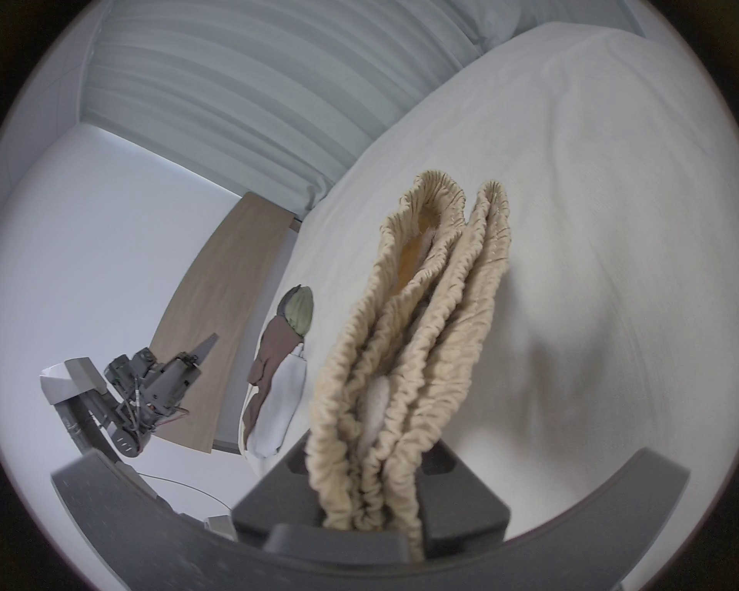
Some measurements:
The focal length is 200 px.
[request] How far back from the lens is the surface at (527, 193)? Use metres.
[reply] Close to 0.169 m.
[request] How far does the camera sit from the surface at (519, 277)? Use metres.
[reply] Around 0.157 m.
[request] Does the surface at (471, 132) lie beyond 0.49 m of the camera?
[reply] No.
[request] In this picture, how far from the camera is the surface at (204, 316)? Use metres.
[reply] Somewhere near 0.790 m.
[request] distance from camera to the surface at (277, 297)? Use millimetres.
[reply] Depth: 942 mm.
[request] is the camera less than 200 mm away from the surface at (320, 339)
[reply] No.
